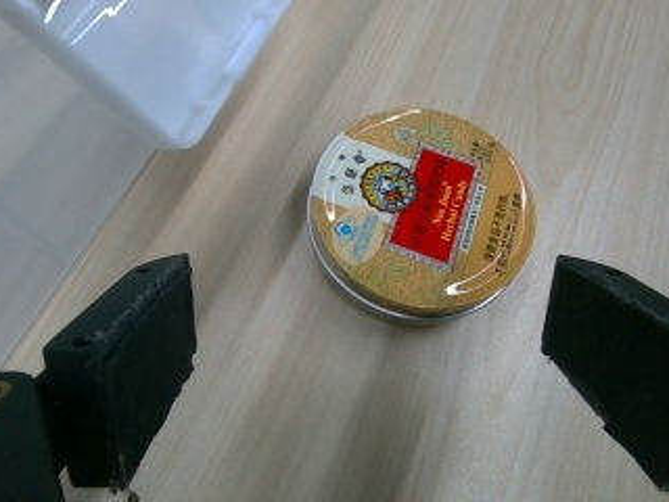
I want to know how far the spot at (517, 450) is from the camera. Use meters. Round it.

0.14 meters, roughly.

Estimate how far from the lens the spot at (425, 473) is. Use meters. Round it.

I'd say 0.13 meters.

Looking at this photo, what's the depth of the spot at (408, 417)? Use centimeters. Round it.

14 centimeters from the camera.

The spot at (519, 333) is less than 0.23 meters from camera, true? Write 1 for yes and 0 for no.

1

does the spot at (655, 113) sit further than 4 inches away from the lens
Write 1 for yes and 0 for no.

1

